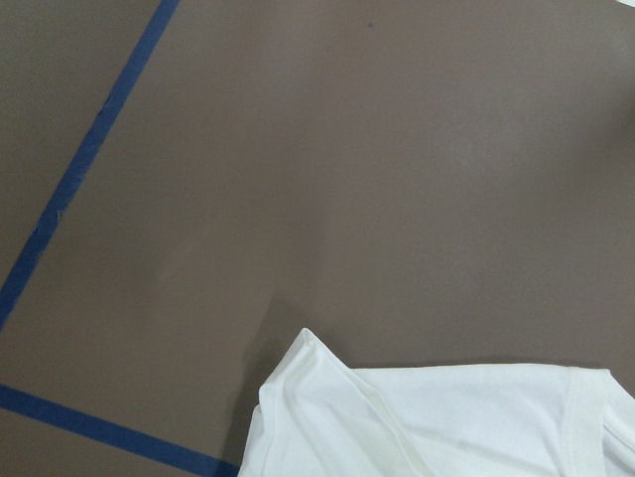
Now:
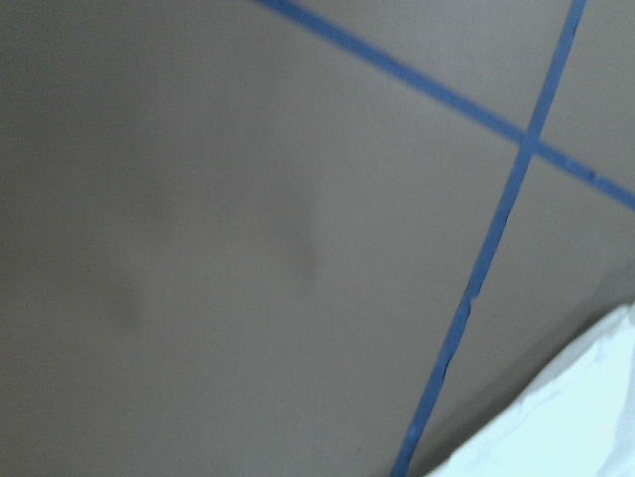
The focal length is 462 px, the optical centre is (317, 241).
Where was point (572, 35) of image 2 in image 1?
out of view
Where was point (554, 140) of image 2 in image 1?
out of view
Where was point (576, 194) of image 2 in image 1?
out of view
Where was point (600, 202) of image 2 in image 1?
out of view
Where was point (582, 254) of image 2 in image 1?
out of view
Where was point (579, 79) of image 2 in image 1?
out of view
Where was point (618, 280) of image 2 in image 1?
out of view
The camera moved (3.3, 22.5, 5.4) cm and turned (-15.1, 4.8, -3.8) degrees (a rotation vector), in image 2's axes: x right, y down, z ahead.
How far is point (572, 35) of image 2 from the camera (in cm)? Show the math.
Same point in image 1: out of view, so can't triangulate
Depth by eye: about 27.1 cm
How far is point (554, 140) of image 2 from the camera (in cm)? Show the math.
Same point in image 1: out of view, so can't triangulate
Depth by eye: about 27.2 cm
